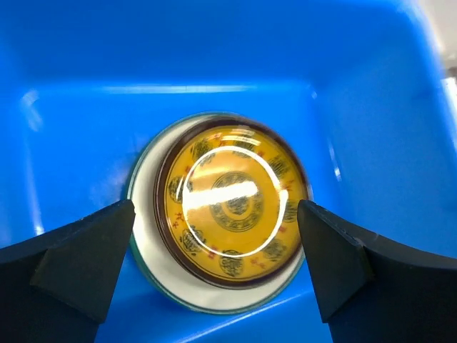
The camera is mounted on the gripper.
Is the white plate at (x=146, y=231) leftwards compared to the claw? yes
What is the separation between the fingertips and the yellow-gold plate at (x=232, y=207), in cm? about 10.3 cm
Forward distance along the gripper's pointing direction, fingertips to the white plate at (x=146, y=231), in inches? about 0.8 in
